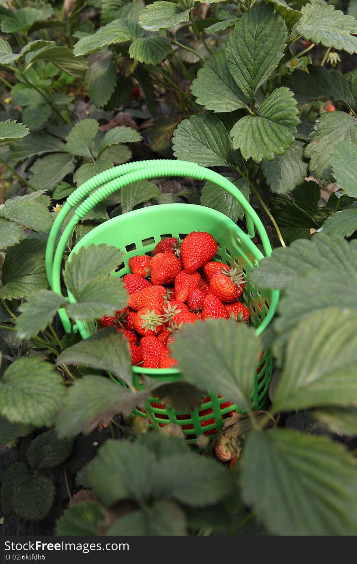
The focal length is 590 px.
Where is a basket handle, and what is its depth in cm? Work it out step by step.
Location: (117, 185)
Endpoints: (50, 231), (228, 180)
Apparent size = √((228 − 50)² + (231 − 180)²) = 185 px
True size ≈ 15.0 cm
Depth = focal length × true size / apparent size = 590 × 15.0 / 185 = 47.8 cm
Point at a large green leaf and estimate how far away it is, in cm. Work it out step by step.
Location: (255, 47)
Endpoints: (245, 95), (267, 5)
Apparent size = √((267 − 245)² + (95 − 5)²) = 93 px
True size ≈ 8.6 cm
Depth = focal length × true size / apparent size = 590 × 8.6 / 93 = 54.6 cm
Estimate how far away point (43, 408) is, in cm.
43.4
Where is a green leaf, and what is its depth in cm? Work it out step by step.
Location: (306, 261)
Endpoints: (249, 276), (356, 247)
Apparent size = √((356 − 249)² + (276 − 247)²) = 111 px
True size ≈ 8.5 cm
Depth = focal length × true size / apparent size = 590 × 8.5 / 111 = 45.2 cm
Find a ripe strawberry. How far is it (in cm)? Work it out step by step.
Location: (197, 250)
Endpoints: (186, 270), (208, 233)
Apparent size = √((208 − 186)² + (270 − 233)²) = 43 px
True size ≈ 4.2 cm
Depth = focal length × true size / apparent size = 590 × 4.2 / 43 = 57.6 cm
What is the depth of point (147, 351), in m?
0.534
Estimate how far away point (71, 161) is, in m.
0.745
